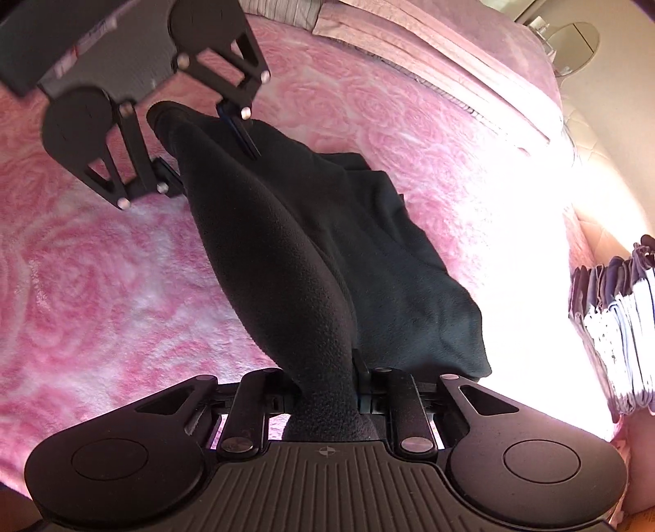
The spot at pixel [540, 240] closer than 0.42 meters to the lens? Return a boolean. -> False
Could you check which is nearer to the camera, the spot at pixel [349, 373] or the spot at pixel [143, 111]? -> The spot at pixel [349, 373]
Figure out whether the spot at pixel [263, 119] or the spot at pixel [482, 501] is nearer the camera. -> The spot at pixel [482, 501]
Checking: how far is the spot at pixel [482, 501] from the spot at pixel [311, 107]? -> 0.494 meters
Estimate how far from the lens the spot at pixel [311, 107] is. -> 0.414 meters
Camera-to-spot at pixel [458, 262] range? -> 0.398 meters
